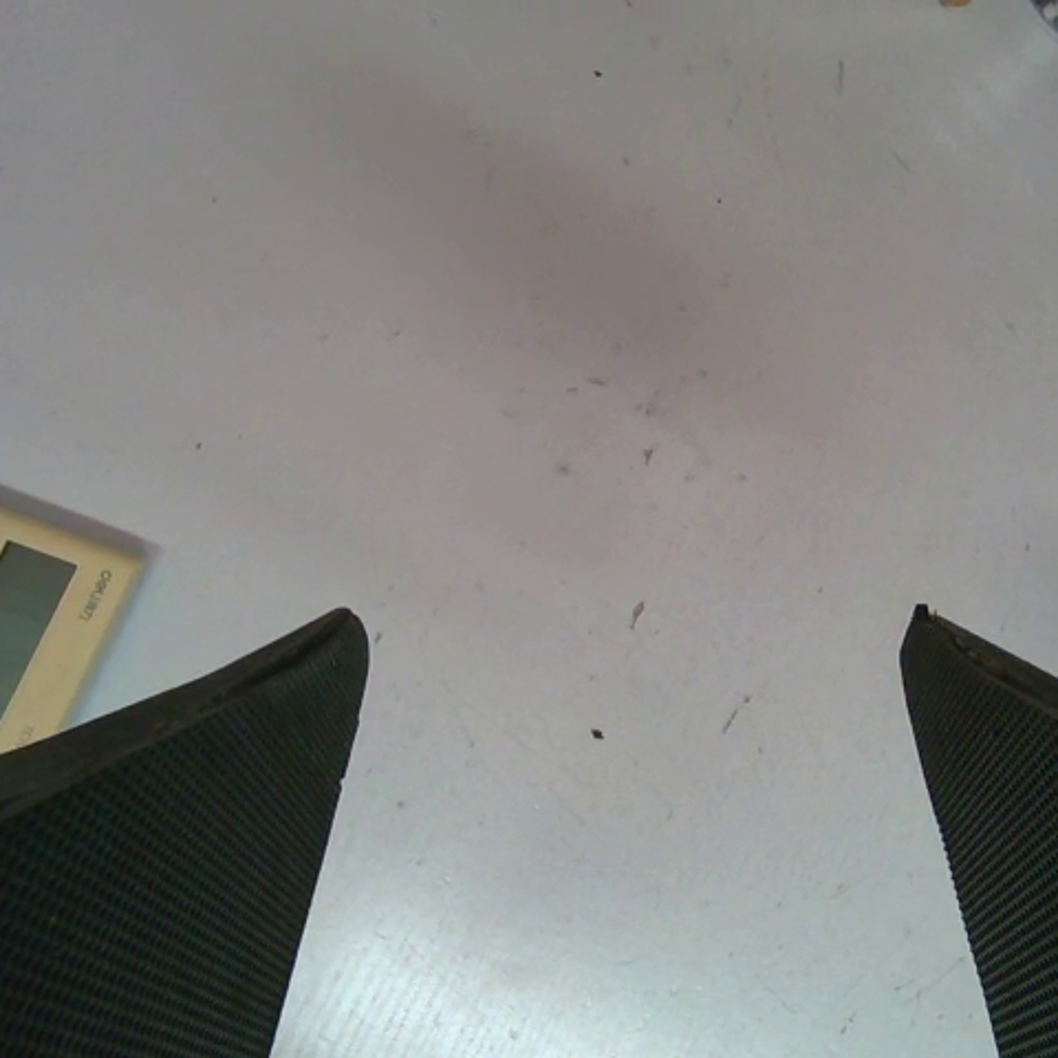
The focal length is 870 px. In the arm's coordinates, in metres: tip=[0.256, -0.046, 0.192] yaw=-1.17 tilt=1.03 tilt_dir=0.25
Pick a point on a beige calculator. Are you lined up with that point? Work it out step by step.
Beige calculator: at (31, 596)
Where the gripper would land if it went straight down: (516, 637)
Offset right in the image ≈ -0.159 m
Offset up in the image ≈ 0.012 m
Image right, in the arm's axes = (cos(yaw), sin(yaw)) = (cos(-1.17), sin(-1.17)) = (0.390, -0.921)
Image up, in the arm's axes = (-sin(yaw), cos(yaw)) = (0.921, 0.390)
Move = offset right × image right + offset up × image up = -0.159 × (0.390, -0.921) + 0.012 × (0.921, 0.390) = (-0.051, 0.151) m
New position = tip + move = (0.256, -0.046) + (-0.051, 0.151) = (0.205, 0.105) m
Length of the move = √((-0.051)² + 0.151²) = 0.159 m
Lined up (within 0.02 m)? 0.159 ≥ 0.02, so no
